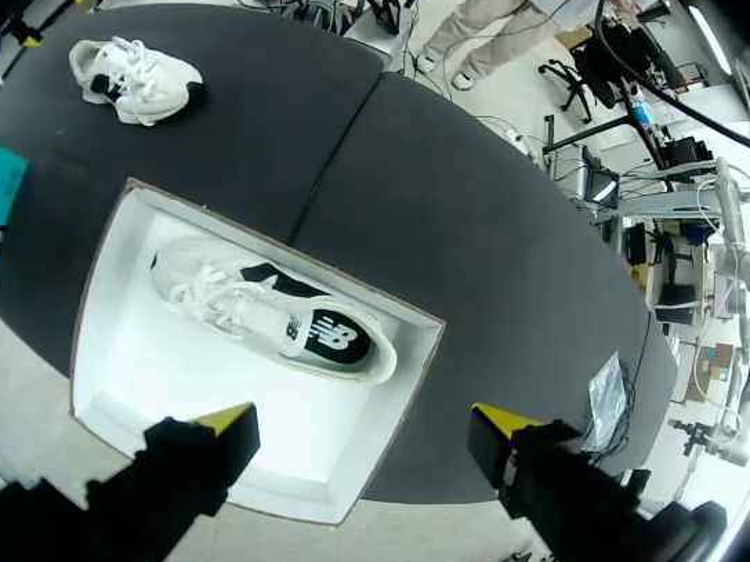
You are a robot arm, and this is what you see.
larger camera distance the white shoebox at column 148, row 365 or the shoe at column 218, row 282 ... The white shoebox
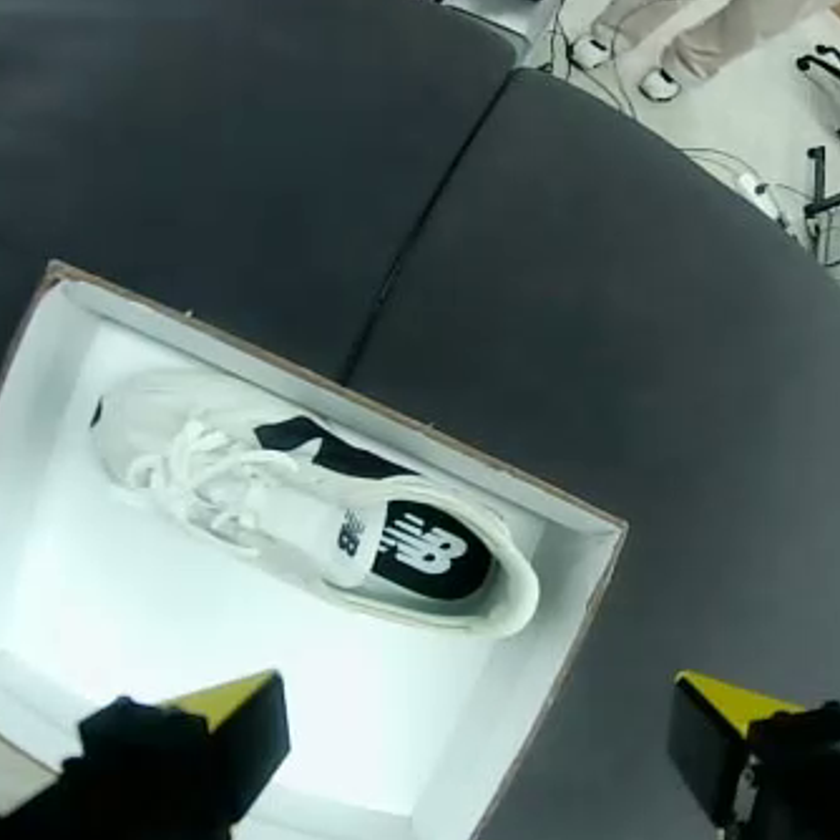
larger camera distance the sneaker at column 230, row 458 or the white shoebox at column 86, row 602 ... The white shoebox
